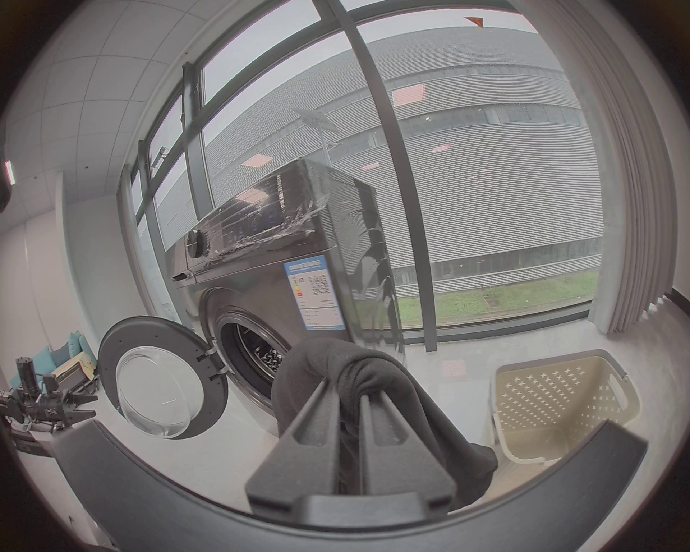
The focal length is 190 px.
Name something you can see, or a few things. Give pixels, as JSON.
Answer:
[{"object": "garment", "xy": [368, 373]}]

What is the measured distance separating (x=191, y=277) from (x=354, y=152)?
2.952 feet

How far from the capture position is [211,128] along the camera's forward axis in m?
1.121

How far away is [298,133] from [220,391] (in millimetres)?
1292

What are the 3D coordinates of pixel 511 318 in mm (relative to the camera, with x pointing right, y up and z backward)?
(957, -254, -842)

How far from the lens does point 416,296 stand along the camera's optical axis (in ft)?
3.128

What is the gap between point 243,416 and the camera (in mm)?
735

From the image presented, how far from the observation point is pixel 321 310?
260mm

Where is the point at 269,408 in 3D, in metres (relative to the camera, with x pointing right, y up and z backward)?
(-0.248, -0.434, -0.498)

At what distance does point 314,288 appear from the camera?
0.251 meters

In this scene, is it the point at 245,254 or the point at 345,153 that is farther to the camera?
the point at 345,153

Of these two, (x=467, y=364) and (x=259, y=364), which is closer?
(x=259, y=364)

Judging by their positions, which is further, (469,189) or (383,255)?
(469,189)

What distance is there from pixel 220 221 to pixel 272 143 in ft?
3.466

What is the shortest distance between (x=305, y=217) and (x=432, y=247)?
838mm

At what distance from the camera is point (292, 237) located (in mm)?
232

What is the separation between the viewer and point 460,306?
3.056 ft

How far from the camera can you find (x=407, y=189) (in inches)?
28.58
